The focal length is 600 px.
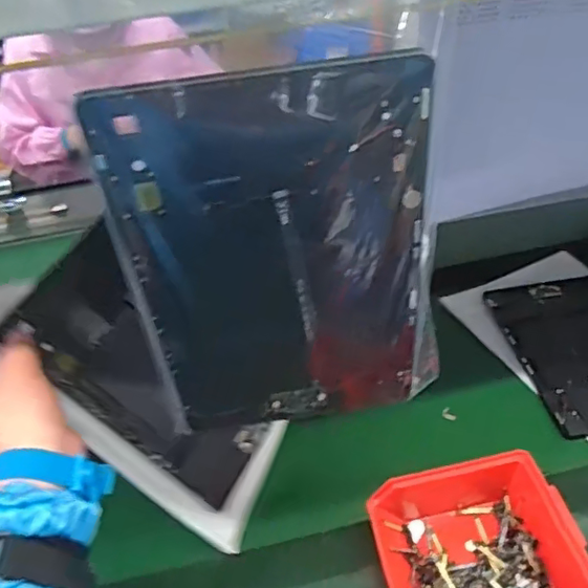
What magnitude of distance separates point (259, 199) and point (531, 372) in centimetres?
45.5

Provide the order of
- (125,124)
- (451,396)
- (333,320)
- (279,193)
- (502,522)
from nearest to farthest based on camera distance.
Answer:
(125,124)
(279,193)
(333,320)
(502,522)
(451,396)

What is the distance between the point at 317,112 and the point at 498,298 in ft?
1.733

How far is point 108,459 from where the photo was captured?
1.498 feet

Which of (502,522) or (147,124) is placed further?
(502,522)

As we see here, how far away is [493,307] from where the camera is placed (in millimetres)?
722

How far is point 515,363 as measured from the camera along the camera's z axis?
65.1cm

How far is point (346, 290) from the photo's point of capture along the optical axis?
1.128 feet

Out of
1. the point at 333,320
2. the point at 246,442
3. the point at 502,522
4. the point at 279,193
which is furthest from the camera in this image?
the point at 246,442

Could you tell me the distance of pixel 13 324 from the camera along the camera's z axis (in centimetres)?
43.4

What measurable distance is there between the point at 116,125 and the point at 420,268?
0.176 m

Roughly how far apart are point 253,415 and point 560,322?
0.455 metres

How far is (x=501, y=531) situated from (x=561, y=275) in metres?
0.390

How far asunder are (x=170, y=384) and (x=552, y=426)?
0.396 m

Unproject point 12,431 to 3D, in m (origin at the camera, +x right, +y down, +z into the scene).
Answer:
(-0.176, 0.086, 0.375)

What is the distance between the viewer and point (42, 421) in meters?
0.385

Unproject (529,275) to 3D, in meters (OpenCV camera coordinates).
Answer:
(0.301, -0.024, 0.759)

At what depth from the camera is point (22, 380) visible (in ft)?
1.298

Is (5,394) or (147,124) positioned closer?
(147,124)

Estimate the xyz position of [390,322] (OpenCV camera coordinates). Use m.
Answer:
(0.059, 0.017, 0.364)

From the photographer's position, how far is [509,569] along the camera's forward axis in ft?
1.468

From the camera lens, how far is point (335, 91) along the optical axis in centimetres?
26.8

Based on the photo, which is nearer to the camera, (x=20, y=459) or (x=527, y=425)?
(x=20, y=459)
